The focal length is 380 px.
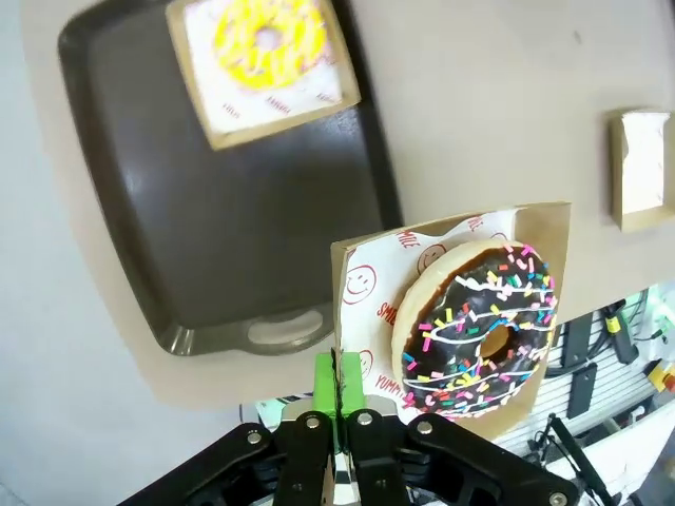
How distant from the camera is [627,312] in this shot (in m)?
0.629

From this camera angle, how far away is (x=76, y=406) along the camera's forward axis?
147.0cm

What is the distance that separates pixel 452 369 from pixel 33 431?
250.7 centimetres

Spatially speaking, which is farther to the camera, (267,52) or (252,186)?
(252,186)

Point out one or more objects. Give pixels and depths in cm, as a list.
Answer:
- liner (364, 286): 15.6 cm

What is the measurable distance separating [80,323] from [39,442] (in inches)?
45.83

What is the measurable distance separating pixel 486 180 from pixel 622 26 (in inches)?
11.21

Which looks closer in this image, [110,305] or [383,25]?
[383,25]

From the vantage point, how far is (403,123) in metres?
0.345

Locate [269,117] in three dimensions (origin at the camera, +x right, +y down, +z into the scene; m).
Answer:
(-0.060, -0.126, 0.324)

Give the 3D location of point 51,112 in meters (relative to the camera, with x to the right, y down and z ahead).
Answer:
(-0.310, -0.158, 0.310)

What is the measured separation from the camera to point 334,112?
1.002 ft

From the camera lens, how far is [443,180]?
1.205ft

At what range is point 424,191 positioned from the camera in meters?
0.370

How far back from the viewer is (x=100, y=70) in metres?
0.299

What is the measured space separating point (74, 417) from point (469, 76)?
212.7 centimetres

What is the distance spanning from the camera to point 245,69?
0.281 metres

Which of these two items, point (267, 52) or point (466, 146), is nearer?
point (267, 52)
